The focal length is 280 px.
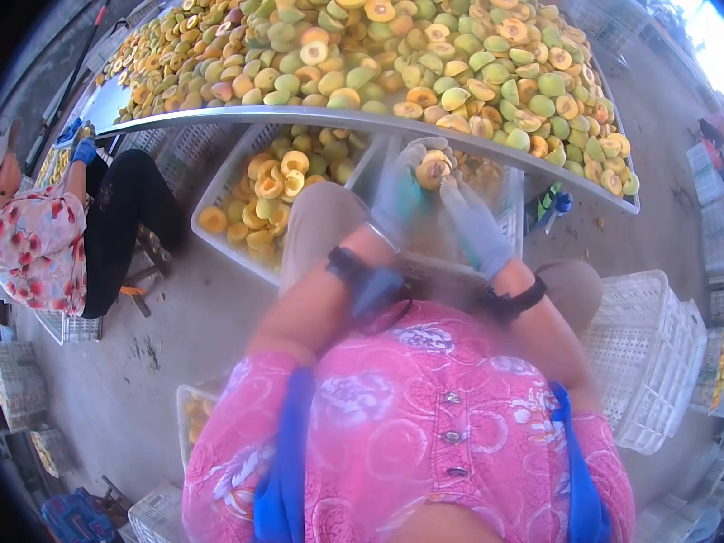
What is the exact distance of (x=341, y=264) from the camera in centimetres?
33.4

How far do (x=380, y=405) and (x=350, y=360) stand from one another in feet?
0.20

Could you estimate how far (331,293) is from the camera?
0.33 meters

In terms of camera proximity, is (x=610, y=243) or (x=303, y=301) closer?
(x=303, y=301)

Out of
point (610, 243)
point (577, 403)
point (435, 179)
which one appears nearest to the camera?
point (577, 403)

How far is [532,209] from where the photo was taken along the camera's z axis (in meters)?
0.69

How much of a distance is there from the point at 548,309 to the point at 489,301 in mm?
91

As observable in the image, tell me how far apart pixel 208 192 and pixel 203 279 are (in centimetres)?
38.4

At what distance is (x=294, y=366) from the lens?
0.862 ft

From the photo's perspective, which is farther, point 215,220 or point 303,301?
point 215,220

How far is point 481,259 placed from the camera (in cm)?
32.2

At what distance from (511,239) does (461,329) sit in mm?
379

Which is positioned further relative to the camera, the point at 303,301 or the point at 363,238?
the point at 363,238

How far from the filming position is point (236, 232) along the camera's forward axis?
2.199ft

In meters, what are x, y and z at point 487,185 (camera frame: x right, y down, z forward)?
(0.349, -0.245, 0.698)

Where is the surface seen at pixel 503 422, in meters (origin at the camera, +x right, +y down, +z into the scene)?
(0.114, 0.124, 0.182)

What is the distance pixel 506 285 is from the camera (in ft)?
1.02

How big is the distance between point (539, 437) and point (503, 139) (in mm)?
493

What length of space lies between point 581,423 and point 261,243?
2.211 ft

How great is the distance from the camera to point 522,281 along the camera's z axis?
302mm

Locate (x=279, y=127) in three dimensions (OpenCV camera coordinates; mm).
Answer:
(-256, -430, 731)

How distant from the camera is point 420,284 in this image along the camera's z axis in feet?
2.74

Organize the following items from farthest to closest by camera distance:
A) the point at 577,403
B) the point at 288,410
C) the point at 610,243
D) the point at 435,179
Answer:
the point at 610,243, the point at 435,179, the point at 577,403, the point at 288,410
